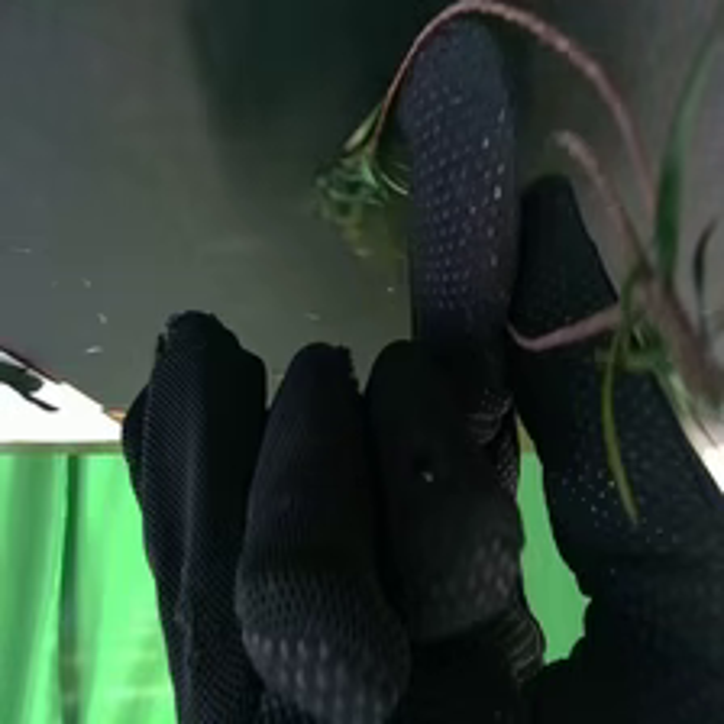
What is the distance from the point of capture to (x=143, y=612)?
108.6 cm

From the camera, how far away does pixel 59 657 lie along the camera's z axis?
40.72 inches

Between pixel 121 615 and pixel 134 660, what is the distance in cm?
8.5

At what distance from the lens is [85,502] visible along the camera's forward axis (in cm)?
111.6

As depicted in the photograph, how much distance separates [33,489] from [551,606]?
161.0cm

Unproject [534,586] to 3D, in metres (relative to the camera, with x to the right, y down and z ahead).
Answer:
(0.538, 0.405, 1.152)

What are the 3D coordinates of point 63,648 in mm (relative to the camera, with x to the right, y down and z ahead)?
(-869, 466, 1039)

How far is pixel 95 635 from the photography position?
3.469 ft

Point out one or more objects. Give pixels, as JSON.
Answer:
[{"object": "leafy sprig", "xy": [654, 298]}]

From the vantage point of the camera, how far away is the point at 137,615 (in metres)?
1.08

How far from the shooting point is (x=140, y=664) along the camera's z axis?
106.0cm

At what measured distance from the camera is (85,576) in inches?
42.57

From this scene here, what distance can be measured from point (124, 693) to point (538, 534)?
1285 millimetres

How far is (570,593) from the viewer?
3.803ft
